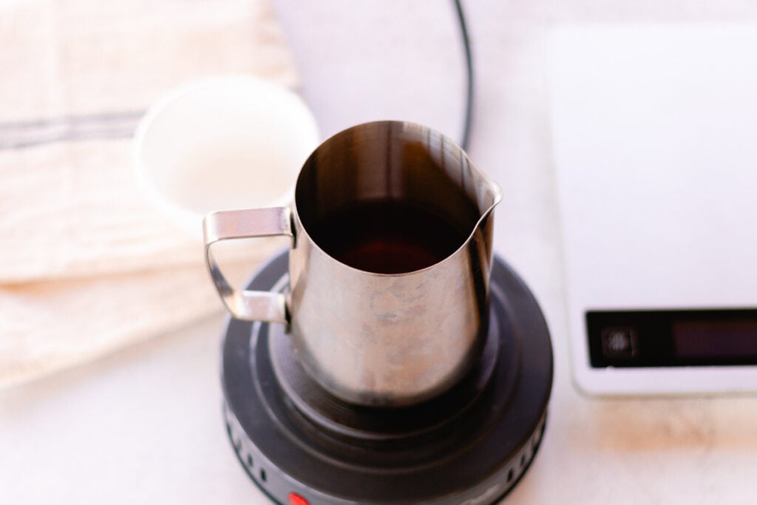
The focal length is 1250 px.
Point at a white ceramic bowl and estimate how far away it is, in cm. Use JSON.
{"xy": [222, 148], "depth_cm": 63.8}
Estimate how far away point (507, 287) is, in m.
0.556
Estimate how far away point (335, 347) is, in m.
0.483
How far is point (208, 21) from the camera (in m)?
0.669
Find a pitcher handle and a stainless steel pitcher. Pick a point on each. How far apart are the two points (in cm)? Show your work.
Pitcher handle: pixel (248, 229), depth ≈ 46.4 cm
Stainless steel pitcher: pixel (374, 305), depth ≈ 45.2 cm
Offset in the image plane ≈ 5.5 cm
Depth offset = 46.4 − 45.2 = 1.2 cm
Straight-line distance = √(offset in the image plane² + depth offset²) = √(5.5² + 1.2²) = 5.6 cm
